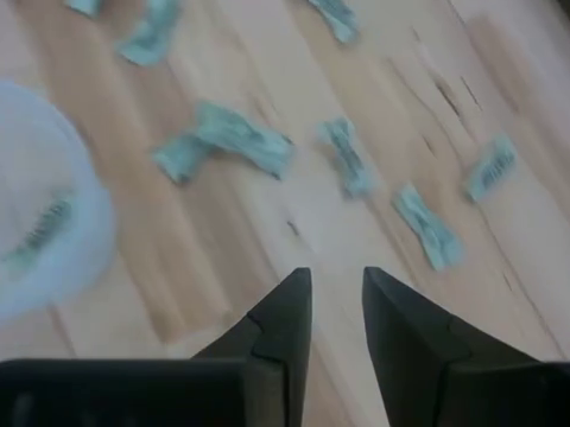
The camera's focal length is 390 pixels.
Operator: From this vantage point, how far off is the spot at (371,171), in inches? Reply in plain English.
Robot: The z-distance from the camera to the spot at (371,171) is 10.5 in.
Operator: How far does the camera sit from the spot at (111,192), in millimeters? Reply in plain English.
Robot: Relative to the camera, the spot at (111,192) sits at a depth of 246 mm.
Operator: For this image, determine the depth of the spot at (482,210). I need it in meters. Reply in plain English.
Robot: The estimated depth of the spot at (482,210) from the camera is 0.270 m.
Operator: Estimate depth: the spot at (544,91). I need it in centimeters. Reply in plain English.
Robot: The camera is separated from the spot at (544,91) by 29.9 cm.
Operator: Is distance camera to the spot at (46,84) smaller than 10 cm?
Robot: No.
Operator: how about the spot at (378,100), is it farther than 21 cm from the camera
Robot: Yes.
